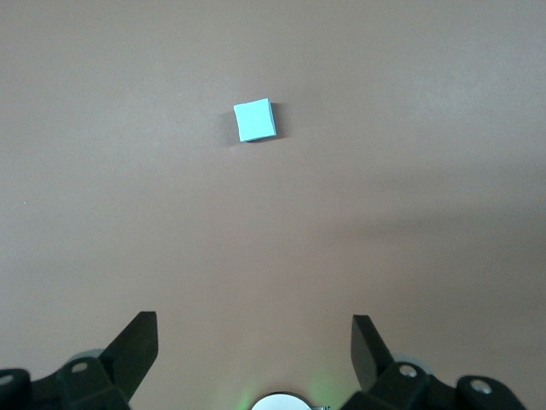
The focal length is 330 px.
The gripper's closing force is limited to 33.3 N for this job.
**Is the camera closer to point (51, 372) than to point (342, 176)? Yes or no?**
No

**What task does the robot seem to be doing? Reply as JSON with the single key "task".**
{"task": "reaching for a small light blue block to pick it up"}

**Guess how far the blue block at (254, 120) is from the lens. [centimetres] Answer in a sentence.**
That's 54 centimetres.

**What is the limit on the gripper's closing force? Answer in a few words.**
33.3 N

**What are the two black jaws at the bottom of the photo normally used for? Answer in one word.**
Gripping

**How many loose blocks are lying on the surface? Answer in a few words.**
Just one block

